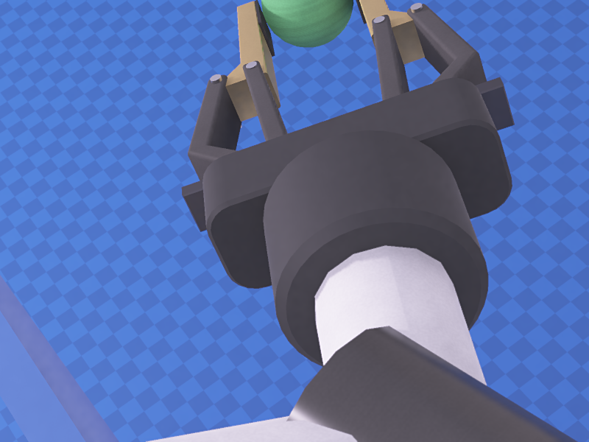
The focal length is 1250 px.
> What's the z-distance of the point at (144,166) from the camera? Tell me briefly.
Its depth is about 6.2 feet.
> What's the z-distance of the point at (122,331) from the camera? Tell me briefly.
Its depth is about 5.6 feet.
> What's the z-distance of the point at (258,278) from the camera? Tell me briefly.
Its depth is about 1.4 feet.
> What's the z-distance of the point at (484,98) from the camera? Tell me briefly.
Its depth is about 1.4 feet.
